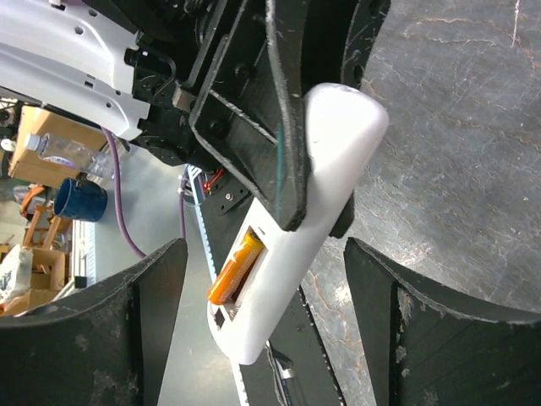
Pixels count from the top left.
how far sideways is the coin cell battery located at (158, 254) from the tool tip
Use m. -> I can't spot any coin cell battery.
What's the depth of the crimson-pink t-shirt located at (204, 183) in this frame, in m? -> I don't see any crimson-pink t-shirt in this image.
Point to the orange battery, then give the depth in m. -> (237, 269), 0.161 m
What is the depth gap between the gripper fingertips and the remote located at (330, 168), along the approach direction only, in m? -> 0.009 m
